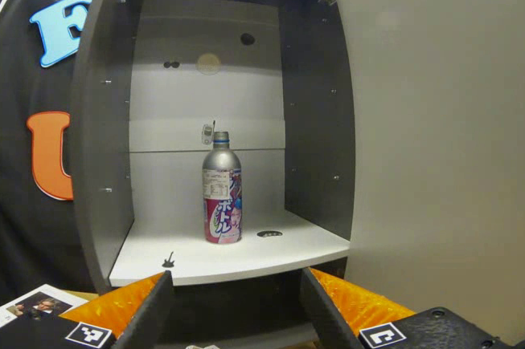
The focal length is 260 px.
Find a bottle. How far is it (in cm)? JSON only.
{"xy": [221, 188], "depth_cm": 38.3}
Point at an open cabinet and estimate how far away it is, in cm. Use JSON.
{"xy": [101, 111], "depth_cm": 29.3}
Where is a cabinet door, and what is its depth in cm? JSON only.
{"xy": [455, 135], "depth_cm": 19.6}
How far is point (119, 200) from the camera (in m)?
0.38
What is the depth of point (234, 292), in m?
0.55
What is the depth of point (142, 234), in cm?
42.0
